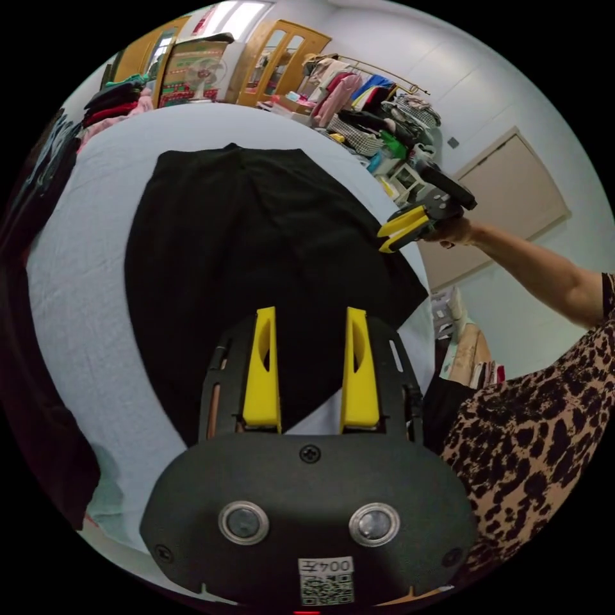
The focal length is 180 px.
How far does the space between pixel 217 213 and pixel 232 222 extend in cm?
3.2

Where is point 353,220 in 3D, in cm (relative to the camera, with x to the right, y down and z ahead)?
(10.2, -21.6, 38.6)

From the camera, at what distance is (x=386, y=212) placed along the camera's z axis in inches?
20.16

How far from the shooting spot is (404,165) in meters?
1.46

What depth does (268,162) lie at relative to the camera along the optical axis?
333mm

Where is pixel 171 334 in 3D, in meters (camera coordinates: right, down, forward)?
(-0.161, 0.024, 0.175)

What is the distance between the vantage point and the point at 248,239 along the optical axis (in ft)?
0.83

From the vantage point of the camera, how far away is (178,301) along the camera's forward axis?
7.39 inches

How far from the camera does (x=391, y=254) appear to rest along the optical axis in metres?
0.42

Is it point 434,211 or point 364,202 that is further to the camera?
point 364,202

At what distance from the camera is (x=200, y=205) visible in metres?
0.23

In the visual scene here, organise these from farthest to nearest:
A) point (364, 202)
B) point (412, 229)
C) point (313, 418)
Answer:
point (364, 202) → point (412, 229) → point (313, 418)

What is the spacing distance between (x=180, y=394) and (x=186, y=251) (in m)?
0.18

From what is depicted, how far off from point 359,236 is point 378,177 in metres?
1.92

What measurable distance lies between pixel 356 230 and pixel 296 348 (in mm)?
301

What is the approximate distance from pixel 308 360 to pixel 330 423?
97 mm

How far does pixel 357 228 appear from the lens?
386mm

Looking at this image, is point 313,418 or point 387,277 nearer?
point 313,418

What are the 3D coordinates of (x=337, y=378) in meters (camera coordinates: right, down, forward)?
(0.042, 0.097, 0.255)

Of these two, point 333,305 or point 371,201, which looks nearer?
point 333,305

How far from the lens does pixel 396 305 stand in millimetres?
370

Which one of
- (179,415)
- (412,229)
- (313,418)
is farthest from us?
(412,229)

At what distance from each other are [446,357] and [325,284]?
1.72 meters
